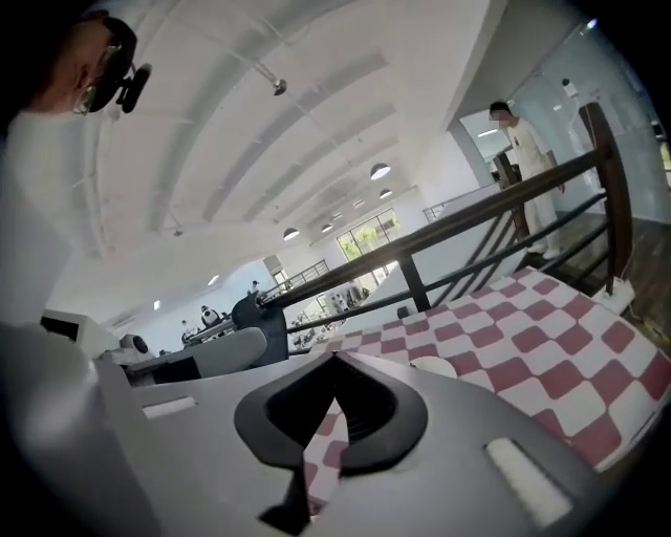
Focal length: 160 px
**does point x=293, y=150 sit closer to the lens than the plate at x=432, y=367 does
Answer yes or no.**
No.

**Determine whether point x=207, y=191 is positioned farther from the camera than point x=454, y=259. Answer yes or no.**
Yes.

**Point x=460, y=149 vs point x=324, y=283: how much deeper into the scene is the first?**
121 centimetres.

**Has point x=278, y=345 got more than 30 centimetres of space between it and the camera? Answer yes or no.**
Yes.

